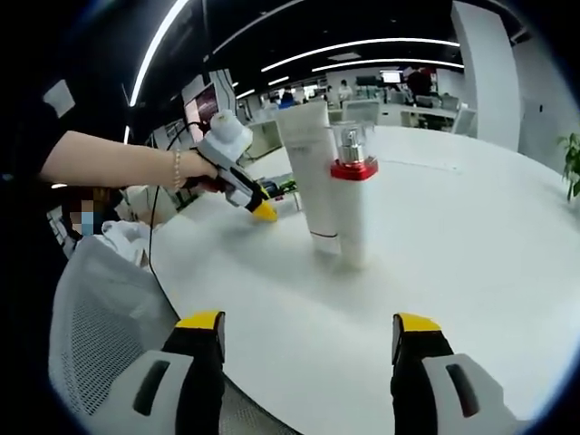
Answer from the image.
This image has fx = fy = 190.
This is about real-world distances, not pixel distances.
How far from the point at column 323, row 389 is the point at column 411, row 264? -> The direct distance between the point at column 411, row 264 and the point at column 323, row 389 works out to 178 mm.
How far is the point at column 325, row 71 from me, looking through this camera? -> The range from the camera to the point at column 325, row 71 is 4128 mm.
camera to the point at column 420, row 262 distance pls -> The point at column 420, row 262 lies at roughly 207 mm from the camera.
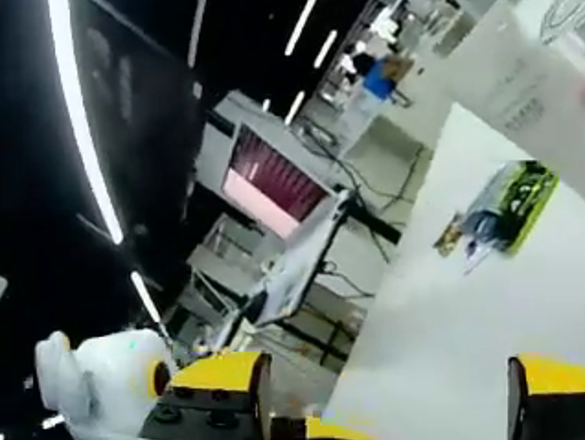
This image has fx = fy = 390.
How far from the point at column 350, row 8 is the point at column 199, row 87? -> The direct distance between the point at column 199, row 87 and the point at column 350, row 8 works out to 5238 mm.
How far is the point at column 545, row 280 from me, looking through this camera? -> The range from the camera to the point at column 545, row 280 is 274 mm.
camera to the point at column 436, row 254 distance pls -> The point at column 436, row 254 lies at roughly 525 mm from the camera.
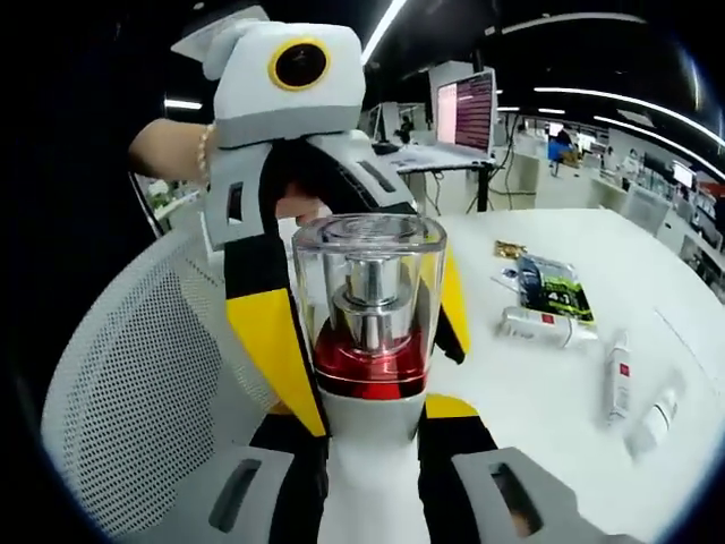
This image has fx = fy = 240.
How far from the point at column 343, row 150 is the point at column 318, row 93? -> The direct distance between the point at column 318, row 93 and the point at column 343, row 150 works out to 35 mm.
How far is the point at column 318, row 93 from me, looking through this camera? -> The range from the camera to the point at column 318, row 93 is 86 mm.
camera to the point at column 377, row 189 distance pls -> The point at column 377, row 189 lies at roughly 105 mm from the camera.
